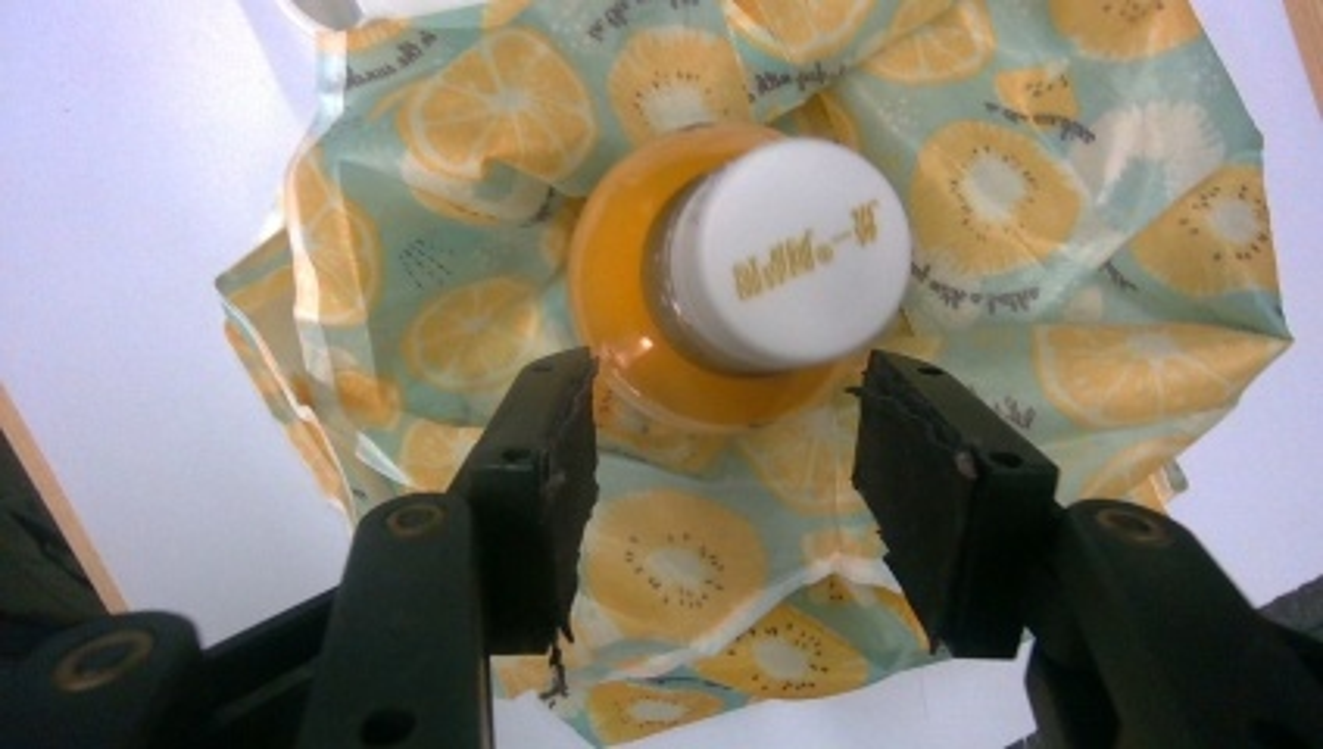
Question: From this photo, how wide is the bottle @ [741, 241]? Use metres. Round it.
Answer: 0.05

